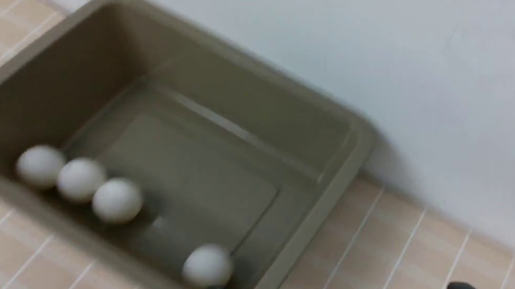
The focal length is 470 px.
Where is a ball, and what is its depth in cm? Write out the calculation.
Position in the image: (40, 163)
Edges: (29, 185), (49, 146)
Apparent size = sqrt((49 - 29)^2 + (185 - 146)^2) = 44 px
True size: about 4.0 cm
Depth = focal length * true size / apparent size = 470 * 4.0 / 44 = 42.7 cm
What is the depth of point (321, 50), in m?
0.366
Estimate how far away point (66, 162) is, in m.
0.457
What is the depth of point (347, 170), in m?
0.386
